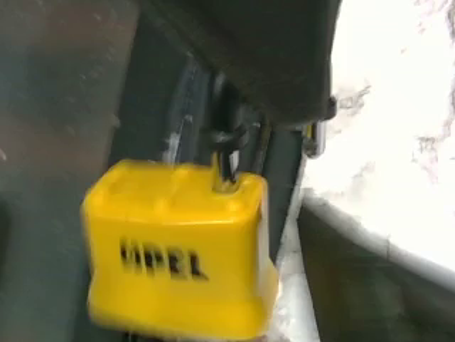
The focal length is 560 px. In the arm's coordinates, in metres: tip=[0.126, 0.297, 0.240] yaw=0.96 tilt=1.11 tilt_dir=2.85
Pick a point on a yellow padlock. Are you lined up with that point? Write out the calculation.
Yellow padlock: pixel (178, 247)
Spot straight below the gripper: (151, 213)
Gap right in the picture ≈ 0.016 m
Gap up in the picture ≈ -0.009 m
Picture right, in the arm's axes = (cos(yaw), sin(yaw)) = (cos(0.96), sin(0.96)) = (0.574, 0.819)
Picture up, in the arm's axes = (-sin(yaw), cos(yaw)) = (-0.819, 0.574)
Move = gap right × picture right + gap up × picture up = 0.016 × (0.574, 0.819) + (-0.009) × (-0.819, 0.574) = (0.017, 0.008) m
New position = tip + move = (0.126, 0.297) + (0.017, 0.008) = (0.143, 0.305) m
Distance to move = √(0.017² + 0.008²) = 0.019 m
Lined up (within 0.02 m)? 0.019 < 0.02, so yes
